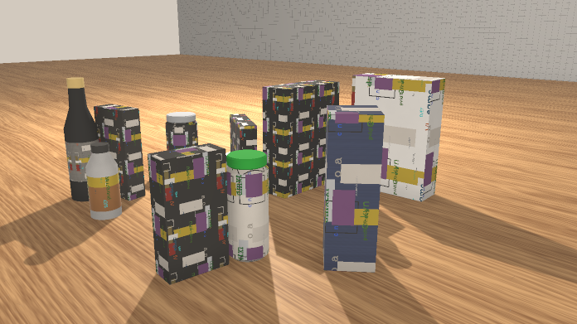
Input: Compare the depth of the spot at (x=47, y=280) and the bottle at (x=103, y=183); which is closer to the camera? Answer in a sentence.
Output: Comparing the spot at (x=47, y=280) and the bottle at (x=103, y=183), the smaller distance from the camera belongs to the spot at (x=47, y=280).
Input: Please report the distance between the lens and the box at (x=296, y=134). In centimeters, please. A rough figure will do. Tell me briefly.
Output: The box at (x=296, y=134) is at a depth of 92 cm.
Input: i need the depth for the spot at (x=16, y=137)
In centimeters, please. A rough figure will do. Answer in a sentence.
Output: The camera sees the spot at (x=16, y=137) at a depth of 142 cm.
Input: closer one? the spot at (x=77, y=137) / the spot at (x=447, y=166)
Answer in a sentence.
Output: Of the spot at (x=77, y=137) and the spot at (x=447, y=166), nearest the camera position is the spot at (x=77, y=137).
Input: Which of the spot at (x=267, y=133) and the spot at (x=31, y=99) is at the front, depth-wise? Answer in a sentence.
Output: Of the spot at (x=267, y=133) and the spot at (x=31, y=99), the camera is closer to the spot at (x=267, y=133).
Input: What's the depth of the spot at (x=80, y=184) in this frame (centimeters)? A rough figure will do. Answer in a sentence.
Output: From the viewpoint of this photo, the spot at (x=80, y=184) is 90 cm away.
